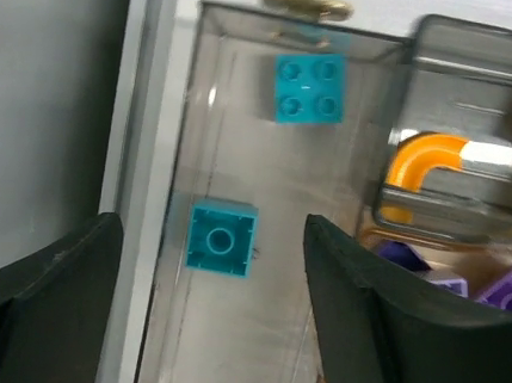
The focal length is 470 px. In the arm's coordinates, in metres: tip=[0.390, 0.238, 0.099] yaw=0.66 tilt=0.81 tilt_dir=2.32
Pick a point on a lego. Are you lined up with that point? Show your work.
Lego: pixel (221, 226)
Spot straight below the gripper: (236, 188)
Offset right in the picture ≈ -0.006 m
Offset up in the picture ≈ -0.016 m
Picture right, in the arm's axes = (cos(yaw), sin(yaw)) = (cos(0.66), sin(0.66)) = (0.790, 0.613)
Picture up, in the arm's axes = (-sin(yaw), cos(yaw)) = (-0.613, 0.790)
Move = offset right × picture right + offset up × picture up = -0.006 × (0.790, 0.613) + (-0.016) × (-0.613, 0.790) = (0.005, -0.016) m
Goal = tip + move = (0.390, 0.238) + (0.005, -0.016) = (0.395, 0.222) m
Distance to move = √(0.005² + (-0.016)²) = 0.017 m
Lined up (within 0.02 m)? 0.017 < 0.02, so yes
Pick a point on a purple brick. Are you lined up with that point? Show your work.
Purple brick: pixel (396, 252)
Spot straight below the gripper: (236, 188)
Offset right in the picture ≈ 0.079 m
Offset up in the picture ≈ -0.029 m
Picture right, in the arm's axes = (cos(yaw), sin(yaw)) = (cos(0.66), sin(0.66)) = (0.790, 0.613)
Picture up, in the arm's axes = (-sin(yaw), cos(yaw)) = (-0.613, 0.790)
Move = offset right × picture right + offset up × picture up = 0.079 × (0.790, 0.613) + (-0.029) × (-0.613, 0.790) = (0.080, 0.026) m
Goal = tip + move = (0.390, 0.238) + (0.080, 0.026) = (0.470, 0.264) m
Distance to move = √(0.080² + 0.026²) = 0.084 m
Lined up (within 0.02 m)? 0.084 ≥ 0.02, so no
